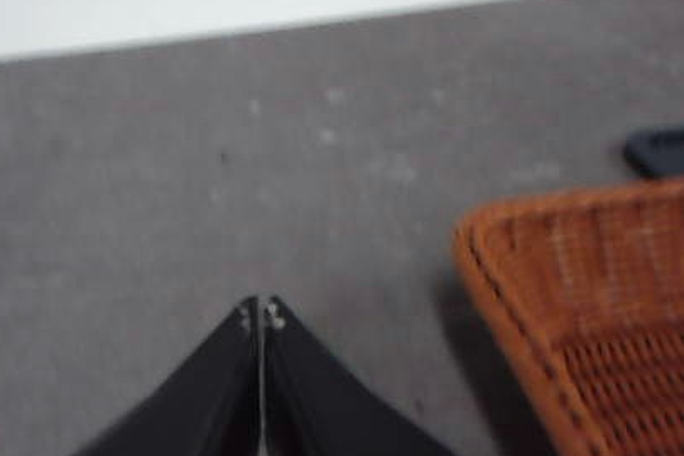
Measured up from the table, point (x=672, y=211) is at 0.053 metres.
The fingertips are 0.159 metres off the table.
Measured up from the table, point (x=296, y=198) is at 0.000 metres.
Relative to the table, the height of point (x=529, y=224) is 0.056 metres.
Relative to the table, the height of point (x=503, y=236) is 0.054 metres.
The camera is 0.245 metres above the table.
